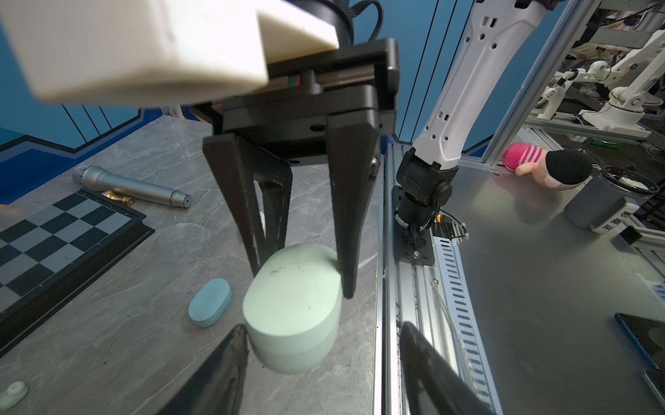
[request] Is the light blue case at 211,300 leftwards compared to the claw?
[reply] Yes.
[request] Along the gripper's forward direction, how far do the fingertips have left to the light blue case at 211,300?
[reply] Approx. 6.6 inches.
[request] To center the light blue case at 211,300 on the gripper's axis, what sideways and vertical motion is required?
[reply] 5.9 inches to the left and 6.5 inches down.
